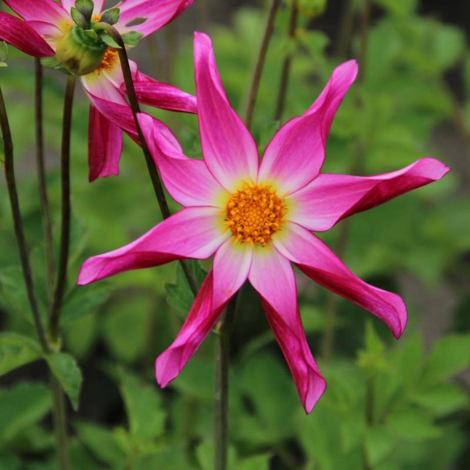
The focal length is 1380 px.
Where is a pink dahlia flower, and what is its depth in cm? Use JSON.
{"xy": [261, 221], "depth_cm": 40.7}
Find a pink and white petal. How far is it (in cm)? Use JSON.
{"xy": [286, 320], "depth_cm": 38.9}
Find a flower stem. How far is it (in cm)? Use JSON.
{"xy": [65, 212], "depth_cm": 43.8}
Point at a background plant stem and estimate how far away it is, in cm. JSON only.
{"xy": [144, 145], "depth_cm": 38.5}
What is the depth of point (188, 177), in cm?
39.7
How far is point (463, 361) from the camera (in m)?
0.56
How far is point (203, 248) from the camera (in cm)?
39.7
